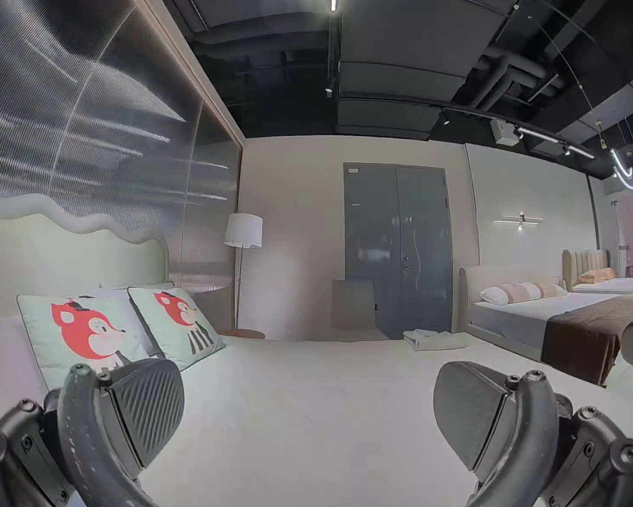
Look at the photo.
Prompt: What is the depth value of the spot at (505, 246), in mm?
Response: 2901 millimetres

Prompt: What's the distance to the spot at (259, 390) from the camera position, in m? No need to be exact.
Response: 0.74 metres

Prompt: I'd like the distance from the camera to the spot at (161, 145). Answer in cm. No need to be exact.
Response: 141 centimetres

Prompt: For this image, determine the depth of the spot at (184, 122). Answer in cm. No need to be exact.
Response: 167 centimetres

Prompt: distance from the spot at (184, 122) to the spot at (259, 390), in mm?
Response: 2035 millimetres

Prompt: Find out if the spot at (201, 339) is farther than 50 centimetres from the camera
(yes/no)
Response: yes

